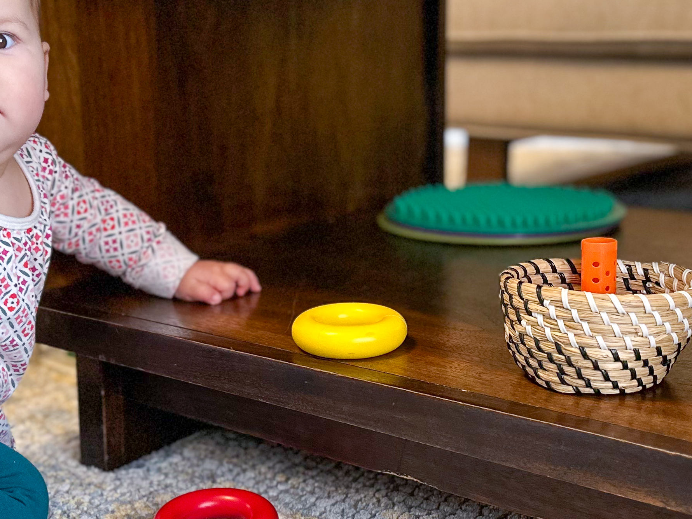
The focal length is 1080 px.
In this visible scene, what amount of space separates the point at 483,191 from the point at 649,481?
0.63 m

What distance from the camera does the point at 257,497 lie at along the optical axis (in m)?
0.75

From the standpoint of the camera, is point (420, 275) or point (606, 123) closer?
point (420, 275)

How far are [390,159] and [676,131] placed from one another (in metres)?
0.58

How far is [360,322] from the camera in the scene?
72 centimetres

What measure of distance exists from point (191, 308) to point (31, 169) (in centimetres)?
16

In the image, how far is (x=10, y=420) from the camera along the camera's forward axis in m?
0.97

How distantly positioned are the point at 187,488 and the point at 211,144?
335mm

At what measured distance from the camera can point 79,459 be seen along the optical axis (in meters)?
0.89

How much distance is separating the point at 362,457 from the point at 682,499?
0.25 meters

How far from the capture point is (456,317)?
2.60 feet

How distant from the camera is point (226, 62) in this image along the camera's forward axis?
1.02 metres

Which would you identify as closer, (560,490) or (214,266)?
(560,490)

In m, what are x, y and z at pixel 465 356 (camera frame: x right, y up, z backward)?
(0.08, -0.06, -0.70)

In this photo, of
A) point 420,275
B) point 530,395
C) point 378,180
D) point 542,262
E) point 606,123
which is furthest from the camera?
point 606,123

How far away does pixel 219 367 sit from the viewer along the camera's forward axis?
2.41 ft

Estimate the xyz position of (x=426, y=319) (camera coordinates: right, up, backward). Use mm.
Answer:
(58, -43, -784)

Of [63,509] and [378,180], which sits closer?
[63,509]

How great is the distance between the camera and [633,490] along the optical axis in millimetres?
568

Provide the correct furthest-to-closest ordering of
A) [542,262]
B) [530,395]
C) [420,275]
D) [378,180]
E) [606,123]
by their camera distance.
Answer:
[606,123] > [378,180] > [420,275] > [542,262] > [530,395]

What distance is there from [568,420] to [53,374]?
2.17ft

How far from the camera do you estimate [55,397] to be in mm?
1037

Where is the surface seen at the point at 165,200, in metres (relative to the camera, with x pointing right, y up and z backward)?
(-0.16, 0.05, -0.97)
